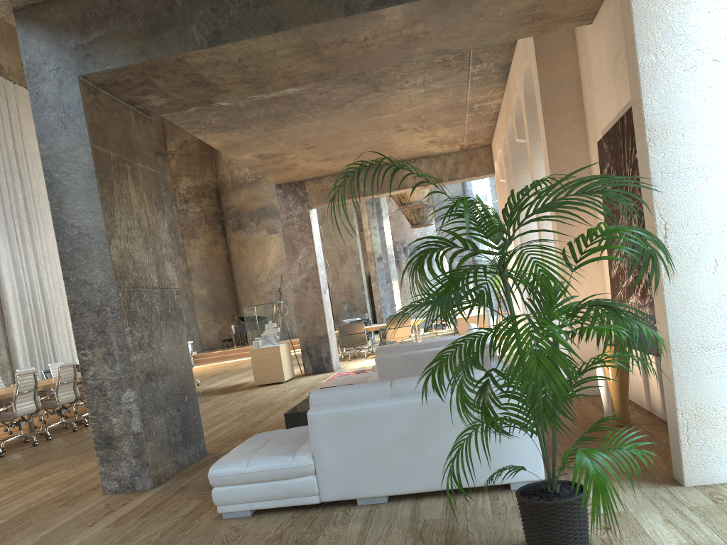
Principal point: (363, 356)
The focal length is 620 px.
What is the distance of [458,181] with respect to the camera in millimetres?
12008

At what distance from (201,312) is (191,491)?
77.0 ft

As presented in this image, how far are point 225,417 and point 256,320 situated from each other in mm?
31696

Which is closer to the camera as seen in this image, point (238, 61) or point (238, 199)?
point (238, 61)

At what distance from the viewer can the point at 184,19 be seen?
4621mm

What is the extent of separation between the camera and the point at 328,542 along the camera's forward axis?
3285mm

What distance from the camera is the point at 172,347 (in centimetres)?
570

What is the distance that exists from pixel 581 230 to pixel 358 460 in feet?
11.8

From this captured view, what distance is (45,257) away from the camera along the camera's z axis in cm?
1735

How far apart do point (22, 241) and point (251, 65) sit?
1414 centimetres

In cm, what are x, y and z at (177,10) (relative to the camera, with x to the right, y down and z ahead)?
(-138, -256, 462)

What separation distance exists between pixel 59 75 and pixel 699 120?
4.46 metres

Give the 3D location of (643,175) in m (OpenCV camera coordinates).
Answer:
(1.47, -0.95, 3.28)

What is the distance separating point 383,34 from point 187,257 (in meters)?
23.6

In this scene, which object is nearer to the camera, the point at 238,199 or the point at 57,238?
the point at 57,238

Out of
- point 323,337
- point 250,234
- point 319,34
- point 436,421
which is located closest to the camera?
point 436,421

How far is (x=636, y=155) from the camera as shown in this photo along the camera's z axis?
14.4ft

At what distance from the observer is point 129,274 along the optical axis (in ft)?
16.8

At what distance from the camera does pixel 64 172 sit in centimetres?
488

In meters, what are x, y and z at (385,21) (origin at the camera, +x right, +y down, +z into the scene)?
(0.17, -2.49, 4.63)

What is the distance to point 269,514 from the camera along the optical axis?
12.8 ft

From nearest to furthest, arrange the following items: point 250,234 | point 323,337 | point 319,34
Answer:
point 319,34, point 323,337, point 250,234
